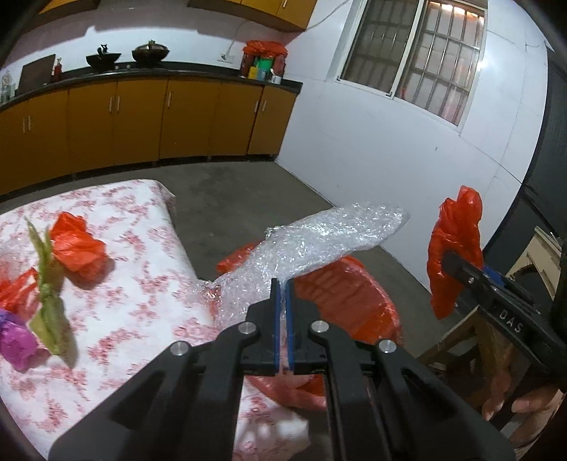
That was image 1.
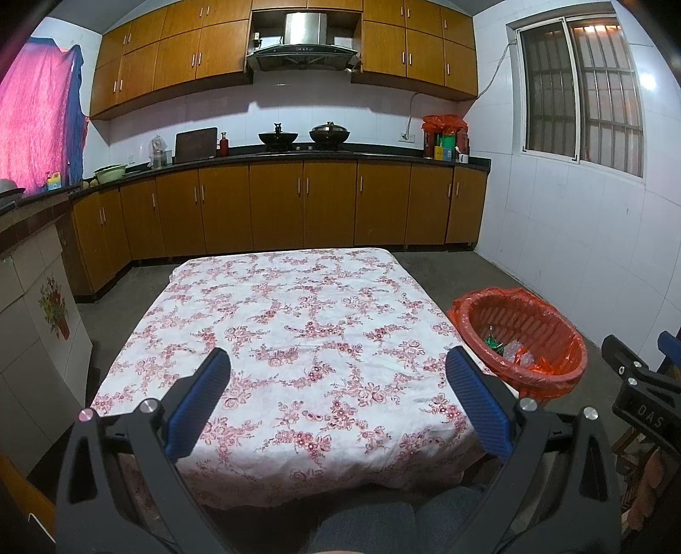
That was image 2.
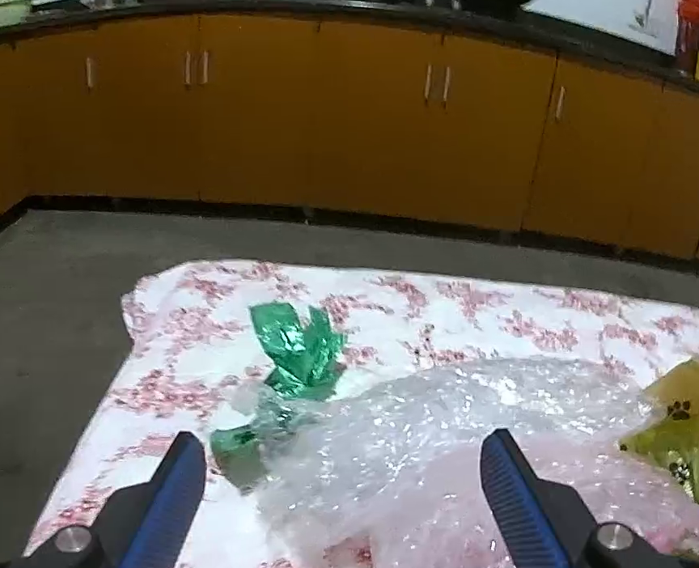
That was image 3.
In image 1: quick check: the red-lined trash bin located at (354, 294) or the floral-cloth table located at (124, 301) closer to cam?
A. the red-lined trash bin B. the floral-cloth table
B

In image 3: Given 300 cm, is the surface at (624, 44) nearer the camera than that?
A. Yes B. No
A

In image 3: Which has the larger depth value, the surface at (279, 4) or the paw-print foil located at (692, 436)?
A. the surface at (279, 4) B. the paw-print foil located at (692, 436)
A

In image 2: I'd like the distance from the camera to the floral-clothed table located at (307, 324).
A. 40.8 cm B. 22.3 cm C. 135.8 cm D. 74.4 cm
A

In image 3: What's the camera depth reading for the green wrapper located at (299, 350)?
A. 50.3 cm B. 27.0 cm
B

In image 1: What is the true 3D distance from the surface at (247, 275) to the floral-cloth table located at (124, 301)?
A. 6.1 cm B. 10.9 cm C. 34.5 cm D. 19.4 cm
D

